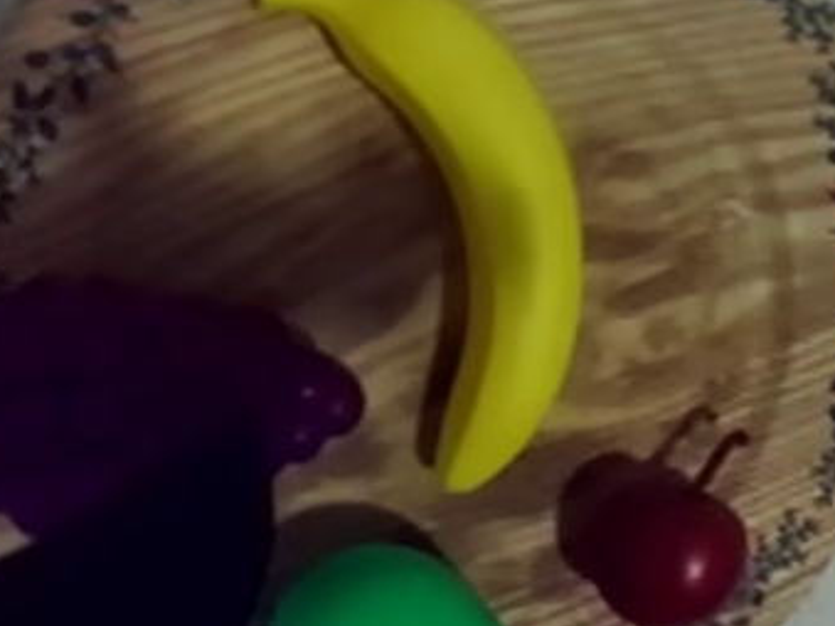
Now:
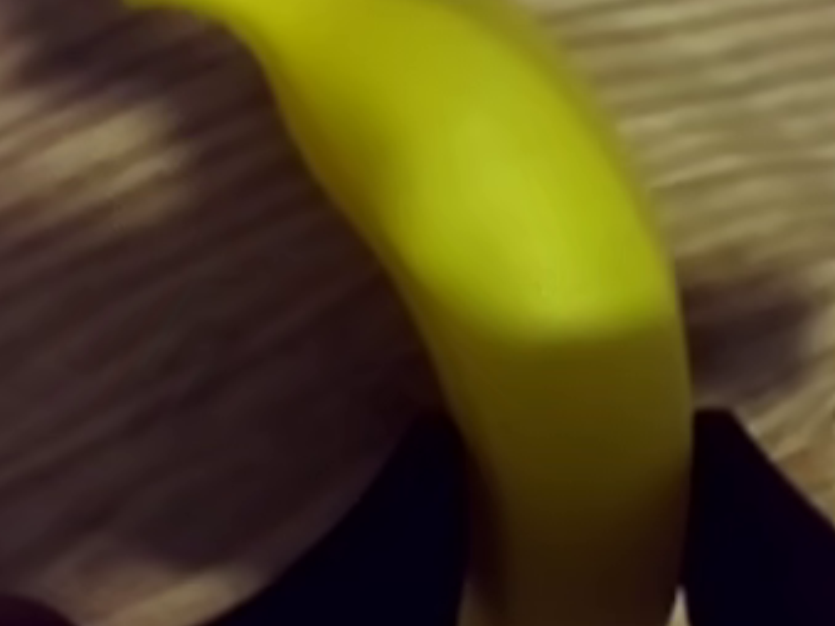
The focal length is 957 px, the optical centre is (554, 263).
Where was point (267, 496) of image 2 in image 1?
[411, 225]
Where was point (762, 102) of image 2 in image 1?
[669, 31]
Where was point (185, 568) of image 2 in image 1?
[358, 270]
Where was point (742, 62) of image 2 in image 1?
[659, 11]
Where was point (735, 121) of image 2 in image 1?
[656, 40]
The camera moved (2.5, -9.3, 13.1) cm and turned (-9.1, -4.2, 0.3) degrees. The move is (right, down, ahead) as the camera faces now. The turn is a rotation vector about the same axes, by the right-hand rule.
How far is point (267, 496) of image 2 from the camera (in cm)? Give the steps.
In image 1: (411, 225)
Lens distortion: too large to triangulate
Depth by eye ~ 14.6 cm
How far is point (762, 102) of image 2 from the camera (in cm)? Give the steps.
In image 1: (669, 31)
Lens distortion: small
Corrected for the turn = (669, 31) rotated by (9.1, 4.2, -0.3) degrees = (748, -143)
Parallax in y = -143 - 102 = -245 px
Pixels from centre = -143 - 263 = -406 px
Depth = (focal length * move down - pixels from centre * move ahead) / parallax = (957 * (-9.3) - (-406) * 13.1) / (-245) = (-8900.1 - (-5318.6)) / (-245) = -3581.5 / (-245) = 14.6 cm
